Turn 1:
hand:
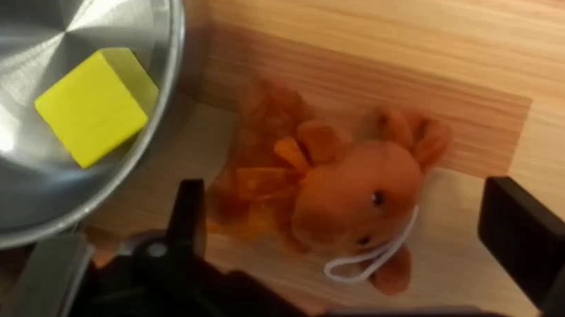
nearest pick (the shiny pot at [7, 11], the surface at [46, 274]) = the surface at [46, 274]
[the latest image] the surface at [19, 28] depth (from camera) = 202 millimeters
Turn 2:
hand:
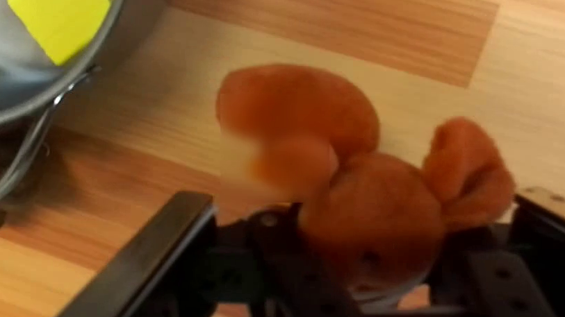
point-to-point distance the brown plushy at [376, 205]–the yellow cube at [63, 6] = 133 millimeters
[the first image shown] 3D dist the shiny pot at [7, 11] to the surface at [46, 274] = 145 millimeters
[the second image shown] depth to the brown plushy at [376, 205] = 120 millimeters
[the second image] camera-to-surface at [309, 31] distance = 199 millimeters
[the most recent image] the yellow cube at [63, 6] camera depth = 178 millimeters
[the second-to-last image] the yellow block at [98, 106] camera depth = 177 millimeters
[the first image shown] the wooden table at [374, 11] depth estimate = 189 millimeters
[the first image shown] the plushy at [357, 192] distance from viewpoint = 172 millimeters
